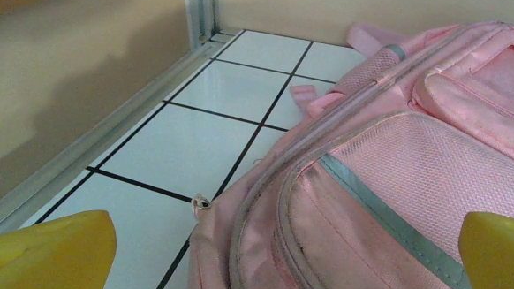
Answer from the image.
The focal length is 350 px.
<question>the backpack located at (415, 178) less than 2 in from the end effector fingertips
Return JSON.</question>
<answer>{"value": false}</answer>
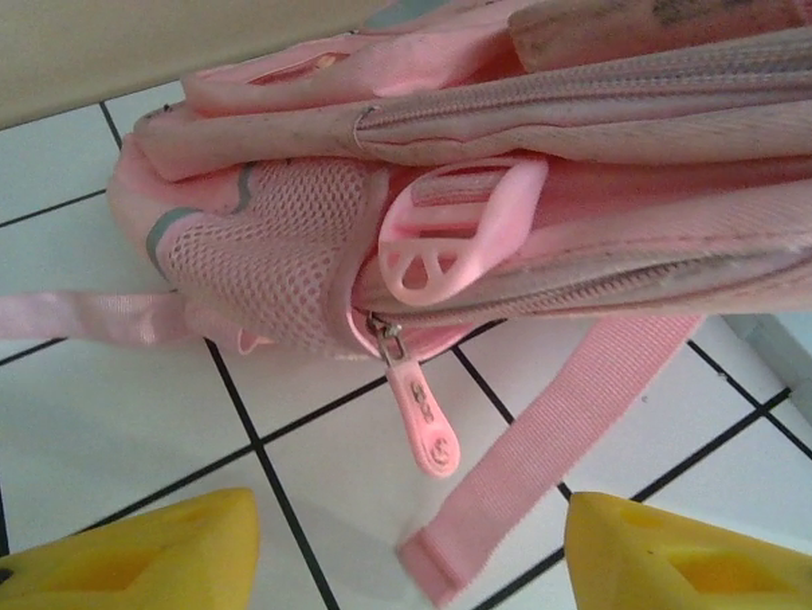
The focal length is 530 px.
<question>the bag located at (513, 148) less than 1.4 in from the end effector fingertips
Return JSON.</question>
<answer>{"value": false}</answer>
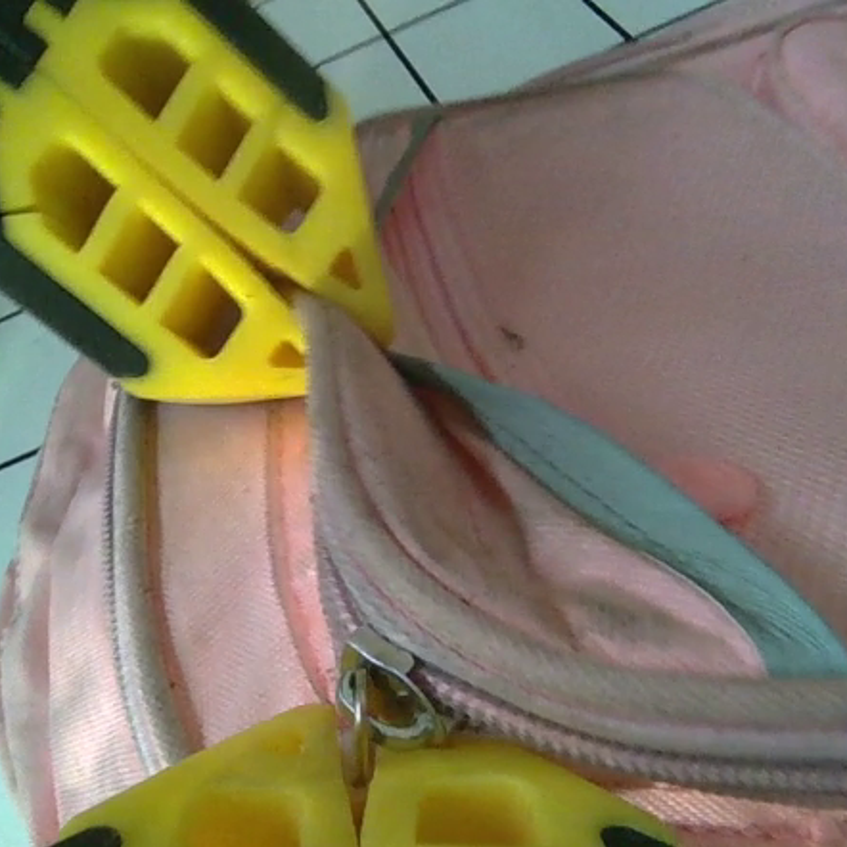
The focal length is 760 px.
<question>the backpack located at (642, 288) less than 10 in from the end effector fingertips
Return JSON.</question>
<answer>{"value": true}</answer>
